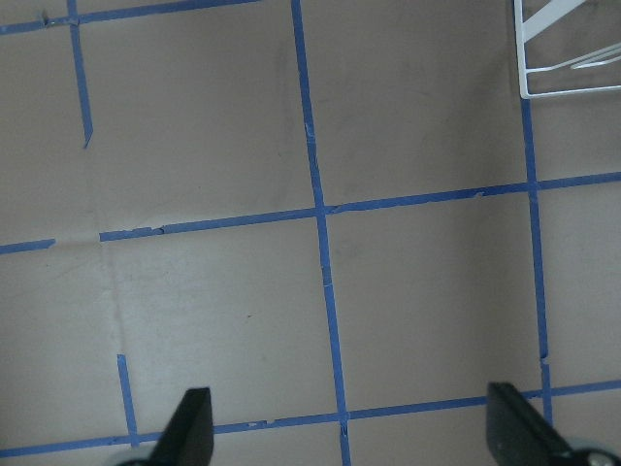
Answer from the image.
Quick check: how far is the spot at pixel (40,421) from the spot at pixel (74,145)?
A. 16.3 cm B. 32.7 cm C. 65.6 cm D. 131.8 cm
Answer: B
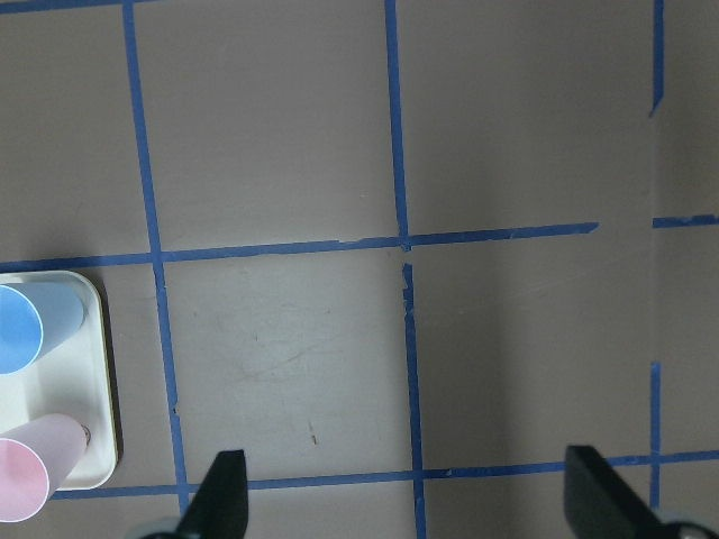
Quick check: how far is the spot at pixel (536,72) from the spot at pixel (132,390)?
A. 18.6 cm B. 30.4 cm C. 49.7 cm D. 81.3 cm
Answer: C
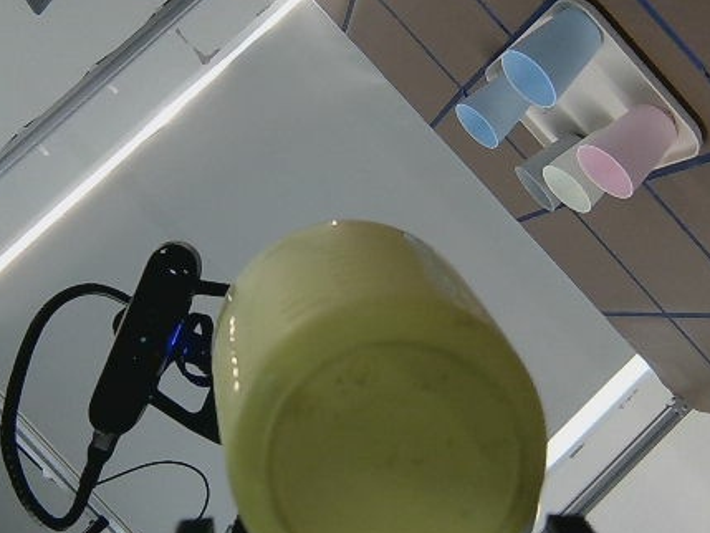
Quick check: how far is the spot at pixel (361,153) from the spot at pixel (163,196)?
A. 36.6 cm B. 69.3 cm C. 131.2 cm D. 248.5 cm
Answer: B
